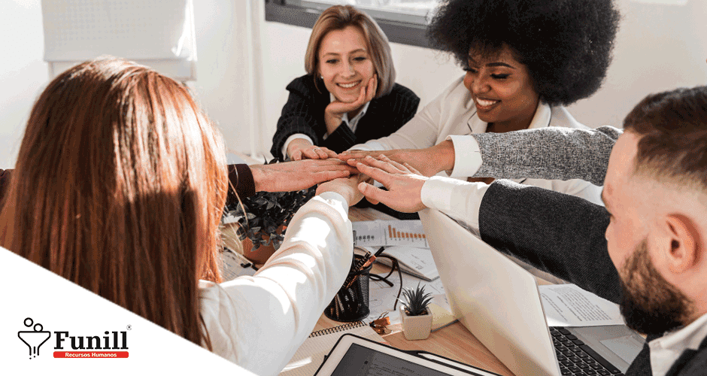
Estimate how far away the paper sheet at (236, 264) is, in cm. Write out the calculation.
Edges: (222, 270), (256, 270)
Actual size ~ 8.8 cm
Apparent size = 256 - 222 = 34 px
Focal length ~ 510 px
Distance = focal length * actual size / apparent size = 510 * 8.8 / 34 = 132.0 cm
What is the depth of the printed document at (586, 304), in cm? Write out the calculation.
Edges: (543, 309), (618, 306)
Actual size ~ 14.9 cm
Apparent size = sqrt((618 - 543)**2 + (309 - 306)**2) = 75 px
Distance = focal length * actual size / apparent size = 510 * 14.9 / 75 = 101.3 cm
